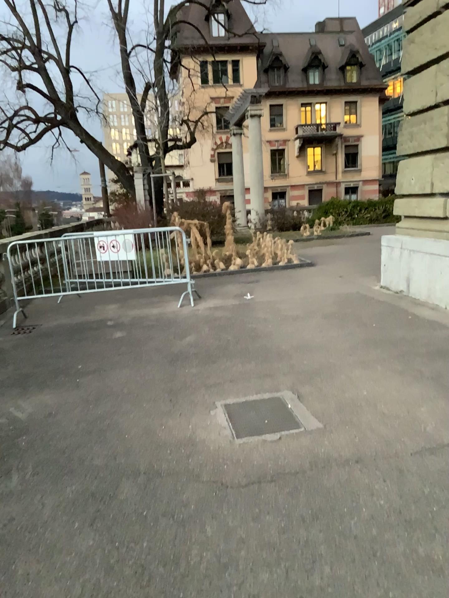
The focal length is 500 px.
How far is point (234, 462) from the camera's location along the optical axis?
275cm

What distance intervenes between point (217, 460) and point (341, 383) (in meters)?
1.35

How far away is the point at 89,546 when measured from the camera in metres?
2.17

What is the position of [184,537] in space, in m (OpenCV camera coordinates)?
(-0.17, 1.07, 2.16)

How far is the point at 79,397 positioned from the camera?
3945mm

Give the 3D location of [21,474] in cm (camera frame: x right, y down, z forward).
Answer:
(-116, 105, 285)

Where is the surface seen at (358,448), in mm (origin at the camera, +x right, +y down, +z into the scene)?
(749, 872, 2770)

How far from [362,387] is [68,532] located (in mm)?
2212

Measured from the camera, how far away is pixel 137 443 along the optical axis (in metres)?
3.08

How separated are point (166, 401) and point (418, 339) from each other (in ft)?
8.04

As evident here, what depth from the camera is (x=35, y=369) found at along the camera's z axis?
477cm

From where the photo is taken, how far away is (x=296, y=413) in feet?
10.8

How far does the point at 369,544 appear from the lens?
6.64ft

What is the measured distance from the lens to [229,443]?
2.97 meters

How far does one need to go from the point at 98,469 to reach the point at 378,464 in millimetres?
1541

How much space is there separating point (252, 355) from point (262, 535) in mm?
2525

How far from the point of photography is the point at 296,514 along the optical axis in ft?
7.40
